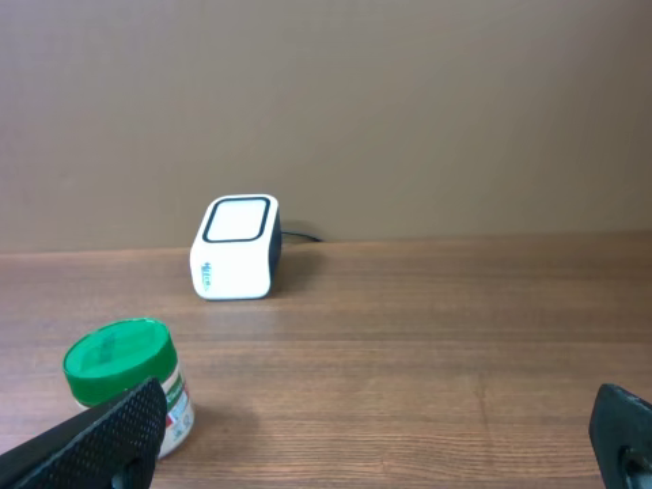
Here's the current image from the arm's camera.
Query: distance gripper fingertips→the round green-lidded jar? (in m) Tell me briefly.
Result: About 0.259 meters straight-line.
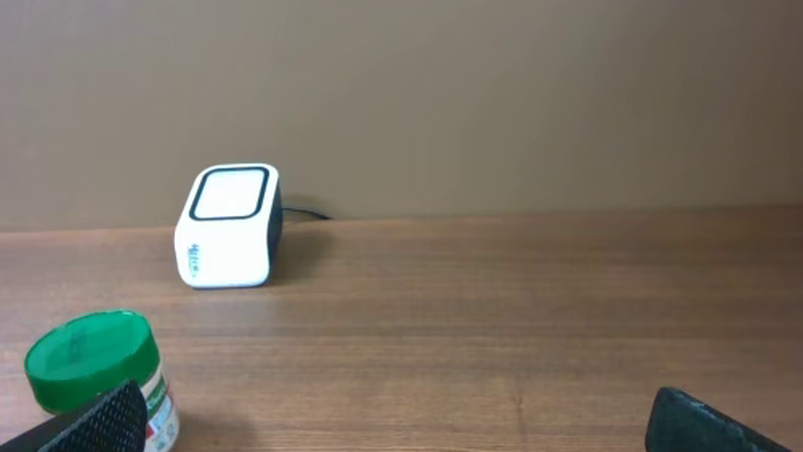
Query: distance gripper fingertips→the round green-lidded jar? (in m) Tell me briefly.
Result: About 0.259 meters straight-line.
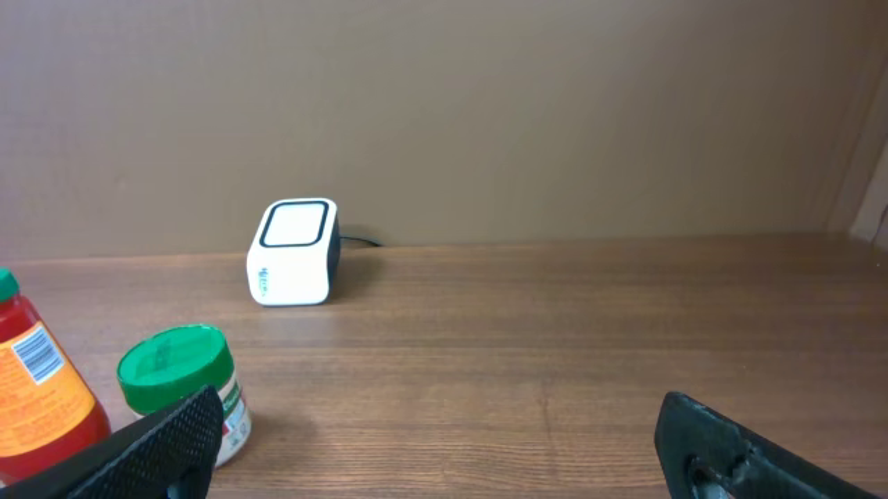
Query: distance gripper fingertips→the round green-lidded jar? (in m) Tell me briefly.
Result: About 0.258 meters straight-line.
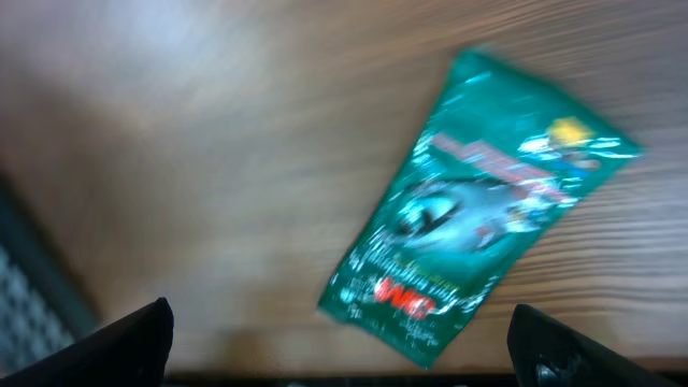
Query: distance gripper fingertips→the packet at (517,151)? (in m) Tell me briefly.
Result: About 0.214 meters straight-line.
